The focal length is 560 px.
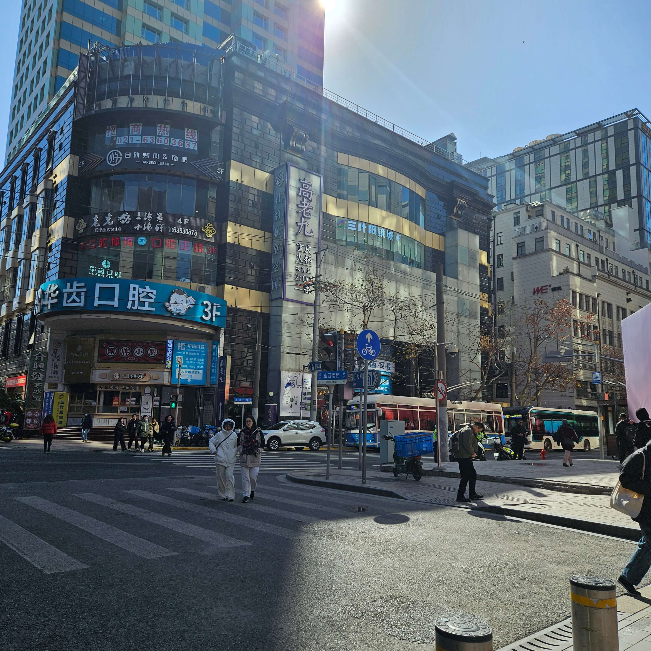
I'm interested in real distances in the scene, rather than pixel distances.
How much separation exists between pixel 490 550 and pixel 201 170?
122ft

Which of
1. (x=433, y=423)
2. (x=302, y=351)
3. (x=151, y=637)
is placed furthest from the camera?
(x=302, y=351)

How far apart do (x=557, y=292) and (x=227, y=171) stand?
44384mm

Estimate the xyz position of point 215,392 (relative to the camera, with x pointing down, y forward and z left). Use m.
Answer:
(4.51, 37.50, 7.41)

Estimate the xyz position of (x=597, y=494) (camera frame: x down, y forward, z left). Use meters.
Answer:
(3.62, 11.95, -5.83)

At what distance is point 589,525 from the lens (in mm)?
8211

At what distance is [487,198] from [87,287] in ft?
153

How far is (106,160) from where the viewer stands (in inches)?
1516

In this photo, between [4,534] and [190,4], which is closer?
[4,534]

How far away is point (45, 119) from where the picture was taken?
45.4 meters

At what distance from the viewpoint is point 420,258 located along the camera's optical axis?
5525cm

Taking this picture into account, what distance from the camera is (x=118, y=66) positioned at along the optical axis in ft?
131

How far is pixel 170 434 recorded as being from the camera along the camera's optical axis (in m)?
22.5

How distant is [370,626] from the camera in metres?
4.19

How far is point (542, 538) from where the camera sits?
7574 mm

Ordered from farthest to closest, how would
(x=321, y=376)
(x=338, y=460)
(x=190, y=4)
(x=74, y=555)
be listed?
(x=190, y=4) → (x=338, y=460) → (x=321, y=376) → (x=74, y=555)

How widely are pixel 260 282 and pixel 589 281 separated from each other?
4827 centimetres

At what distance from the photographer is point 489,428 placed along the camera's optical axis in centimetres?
3734

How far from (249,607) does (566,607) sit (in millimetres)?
2651

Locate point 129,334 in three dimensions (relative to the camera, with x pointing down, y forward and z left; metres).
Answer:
(0.57, 36.69, 12.91)

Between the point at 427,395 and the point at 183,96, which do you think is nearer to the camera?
the point at 183,96

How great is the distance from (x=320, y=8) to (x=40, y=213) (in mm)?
49198
